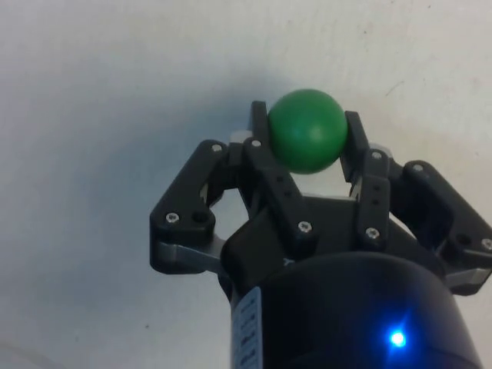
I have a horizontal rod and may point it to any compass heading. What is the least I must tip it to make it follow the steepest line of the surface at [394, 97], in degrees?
roughly 0 deg
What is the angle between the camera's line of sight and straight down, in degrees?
roughly 34 deg
